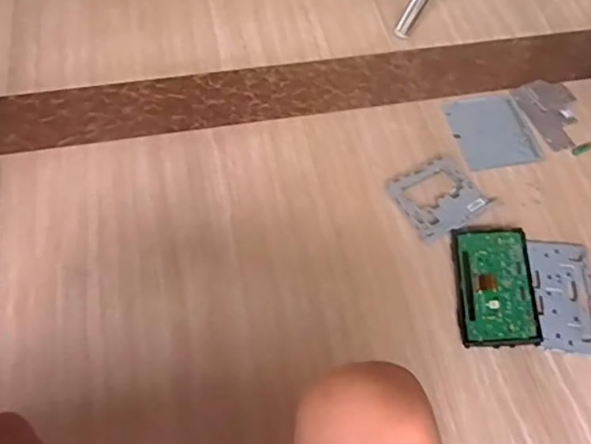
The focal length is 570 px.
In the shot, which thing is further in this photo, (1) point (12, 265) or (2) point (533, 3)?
(2) point (533, 3)

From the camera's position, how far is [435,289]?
2.915ft

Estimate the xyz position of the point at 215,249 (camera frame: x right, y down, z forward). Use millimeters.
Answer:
(-126, 44, 911)

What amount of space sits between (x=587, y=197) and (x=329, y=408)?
0.846m

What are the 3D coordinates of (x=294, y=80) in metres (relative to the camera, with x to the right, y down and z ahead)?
(0.000, -0.284, 1.153)

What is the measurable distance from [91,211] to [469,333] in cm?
64.7

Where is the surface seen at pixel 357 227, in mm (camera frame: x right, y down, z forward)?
(104, 9, 937)

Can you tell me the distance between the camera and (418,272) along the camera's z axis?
90.1 centimetres

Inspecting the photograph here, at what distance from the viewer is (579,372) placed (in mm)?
834

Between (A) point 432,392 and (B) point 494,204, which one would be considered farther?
(B) point 494,204

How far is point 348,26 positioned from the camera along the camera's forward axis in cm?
124.0

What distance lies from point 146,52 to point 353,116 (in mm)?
444

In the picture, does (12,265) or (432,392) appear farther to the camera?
(12,265)

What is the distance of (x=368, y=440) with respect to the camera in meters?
0.353

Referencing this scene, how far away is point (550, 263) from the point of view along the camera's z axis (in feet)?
3.015

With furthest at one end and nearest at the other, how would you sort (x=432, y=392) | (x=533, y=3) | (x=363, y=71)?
(x=533, y=3) > (x=363, y=71) > (x=432, y=392)

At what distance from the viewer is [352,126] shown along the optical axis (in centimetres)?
108.1

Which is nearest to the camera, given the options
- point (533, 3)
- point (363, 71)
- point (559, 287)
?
point (559, 287)

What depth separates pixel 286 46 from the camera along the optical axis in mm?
1211

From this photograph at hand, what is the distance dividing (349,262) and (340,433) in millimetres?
554

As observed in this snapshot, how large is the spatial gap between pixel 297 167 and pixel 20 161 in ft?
1.613

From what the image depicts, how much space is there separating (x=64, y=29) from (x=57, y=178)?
37.0 centimetres

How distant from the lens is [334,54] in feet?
3.937
